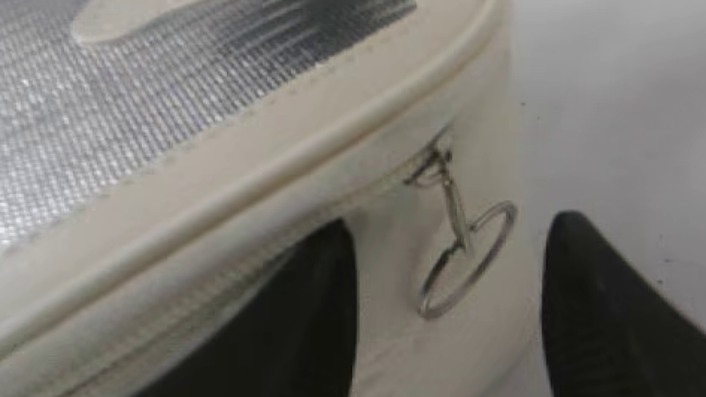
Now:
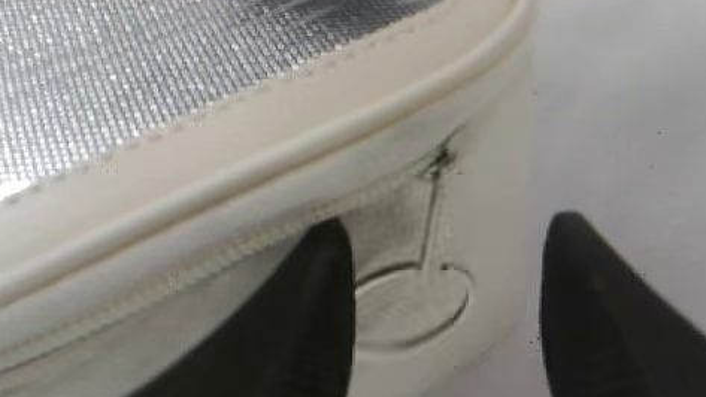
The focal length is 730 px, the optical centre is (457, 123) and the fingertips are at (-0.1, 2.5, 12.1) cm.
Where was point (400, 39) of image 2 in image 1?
[378, 50]
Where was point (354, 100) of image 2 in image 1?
[343, 108]
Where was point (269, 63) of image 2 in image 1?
[253, 89]
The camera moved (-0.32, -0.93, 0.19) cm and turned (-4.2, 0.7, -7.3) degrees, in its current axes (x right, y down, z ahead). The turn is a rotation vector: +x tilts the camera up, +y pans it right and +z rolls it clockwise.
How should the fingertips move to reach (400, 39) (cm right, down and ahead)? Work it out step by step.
Same point in image 1: (378, 50)
Lens distortion: small
Corrected for the turn = (378, 50) rotated by (4.2, -0.7, 7.3) degrees = (382, -15)
Disparity in y = -15 - 39 = -54 px
Pixels from centre = -15 - 123 = -138 px
Depth = (focal length × move down - pixels from centre × move ahead) / disparity = (730 × (-0.93) - (-138) × 0.19) / (-54) = (-678.9 - (-26.22)) / (-54) = -652.68 / (-54) = 12.1 cm
Right of the camera = (x - centre x) × depth / focal length = (400 - 457) × 12.1 / 730 = -0.9 cm
Down from the camera = (y - centre y) × depth / focal length = (39 - 123) × 12.1 / 730 = -1.4 cm
Offset = (right, down, depth) - fingertips = (-0.9, -1.4, 12.1) - (-0.1, 2.5, 12.1) = (-0.8, -3.9, 0.0) cm
Would closing now pinch that exact spot? no
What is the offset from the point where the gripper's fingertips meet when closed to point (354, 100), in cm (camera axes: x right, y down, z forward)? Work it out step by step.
Same point in image 1: (343, 108)
Lens distortion: small
Corrected for the turn = (343, 108) rotated by (4.2, -0.7, 7.3) degrees = (340, 39)
Disparity in y = 39 - 100 = -61 px
Pixels from centre = 39 - 123 = -84 px
Depth = (focal length × move down - pixels from centre × move ahead) / disparity = (730 × (-0.93) - (-84) × 0.19) / (-61) = (-678.9 - (-15.96)) / (-61) = -662.94 / (-61) = 10.9 cm
Right of the camera = (x - centre x) × depth / focal length = (354 - 457) × 10.9 / 730 = -1.5 cm
Down from the camera = (y - centre y) × depth / focal length = (100 - 123) × 10.9 / 730 = -0.3 cm
Offset = (right, down, depth) - fingertips = (-1.5, -0.3, 10.9) - (-0.1, 2.5, 12.1) = (-1.4, -2.8, -1.2) cm
Would closing now pinch that exact spot? no
